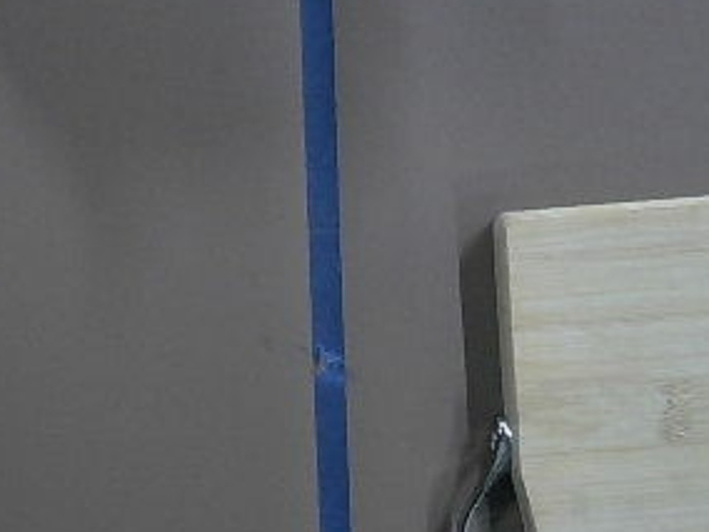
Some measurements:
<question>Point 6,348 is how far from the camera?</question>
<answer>~356 millimeters.</answer>
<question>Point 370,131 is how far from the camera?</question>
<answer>~360 millimeters.</answer>
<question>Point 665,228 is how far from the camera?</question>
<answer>~351 millimeters.</answer>
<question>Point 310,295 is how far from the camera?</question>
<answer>~360 millimeters.</answer>
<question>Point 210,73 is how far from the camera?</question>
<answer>~358 millimeters.</answer>
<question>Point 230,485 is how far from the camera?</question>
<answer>~360 millimeters.</answer>
